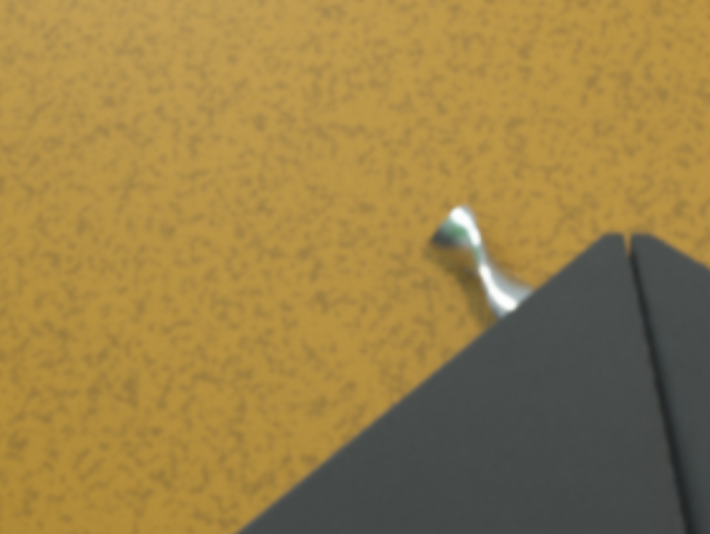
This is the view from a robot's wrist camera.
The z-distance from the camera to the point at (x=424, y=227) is 278 mm.
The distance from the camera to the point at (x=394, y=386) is 269 mm.
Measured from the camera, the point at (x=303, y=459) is 270 mm away.
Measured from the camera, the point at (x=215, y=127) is 299 mm away.
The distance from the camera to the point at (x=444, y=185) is 280 mm.
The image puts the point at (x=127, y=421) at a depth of 283 mm.
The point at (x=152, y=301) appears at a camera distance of 290 mm.
